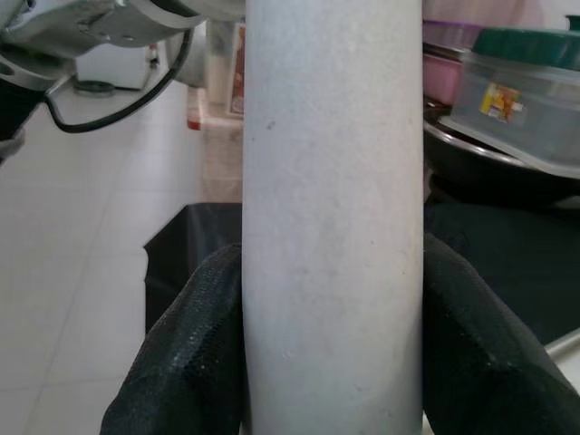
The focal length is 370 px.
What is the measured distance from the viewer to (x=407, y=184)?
0.07 meters

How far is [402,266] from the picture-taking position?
66 mm

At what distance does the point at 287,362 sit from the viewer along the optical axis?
0.209 feet

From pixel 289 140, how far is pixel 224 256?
0.03 m

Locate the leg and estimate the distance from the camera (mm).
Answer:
(330, 227), 62 mm

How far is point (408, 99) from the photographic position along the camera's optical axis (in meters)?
0.07

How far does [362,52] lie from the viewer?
2.47 inches

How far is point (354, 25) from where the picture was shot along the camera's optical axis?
0.204ft

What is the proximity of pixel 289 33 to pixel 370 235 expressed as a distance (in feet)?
0.12

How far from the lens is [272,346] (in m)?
0.07

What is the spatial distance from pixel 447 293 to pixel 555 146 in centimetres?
61.1

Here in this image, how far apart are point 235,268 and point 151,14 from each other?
15.7 cm

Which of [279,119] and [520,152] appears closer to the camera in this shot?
[279,119]

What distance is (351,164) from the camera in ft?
0.20

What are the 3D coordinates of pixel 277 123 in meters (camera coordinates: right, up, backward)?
(-0.002, 0.016, -0.064)

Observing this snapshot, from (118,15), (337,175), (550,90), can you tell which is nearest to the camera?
(337,175)

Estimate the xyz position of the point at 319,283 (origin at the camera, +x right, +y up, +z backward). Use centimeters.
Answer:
(0.5, -1.2, -6.2)

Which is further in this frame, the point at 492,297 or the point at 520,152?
the point at 520,152
